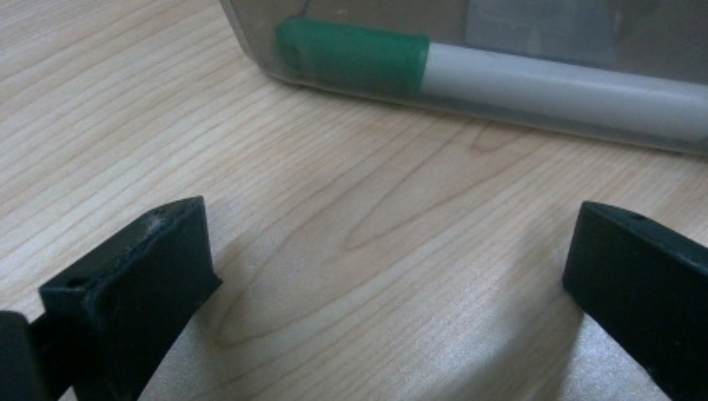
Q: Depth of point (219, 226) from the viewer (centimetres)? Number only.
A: 10.5
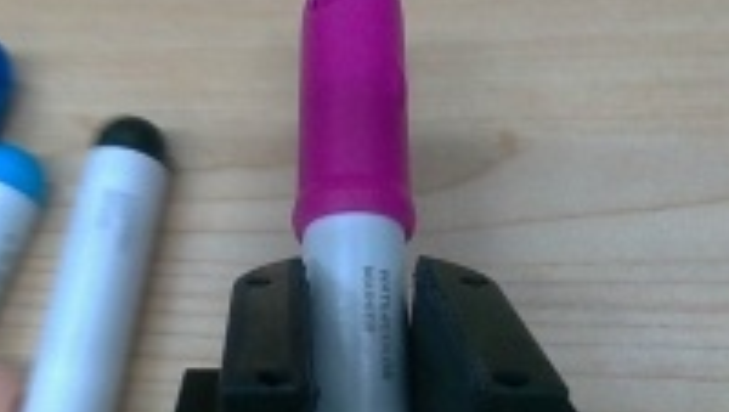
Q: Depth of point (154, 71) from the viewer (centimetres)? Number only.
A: 16.7
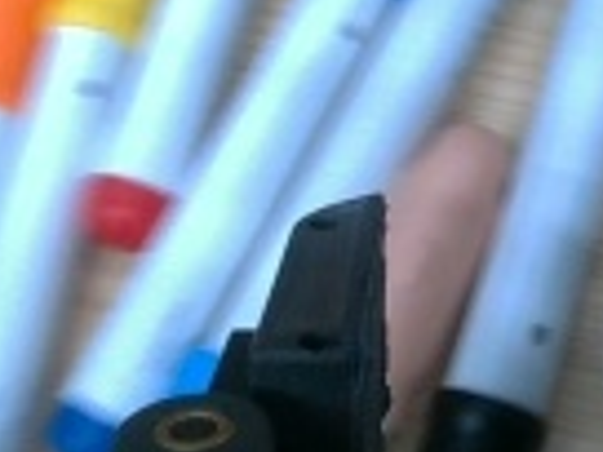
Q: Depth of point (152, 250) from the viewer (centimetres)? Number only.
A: 15.3
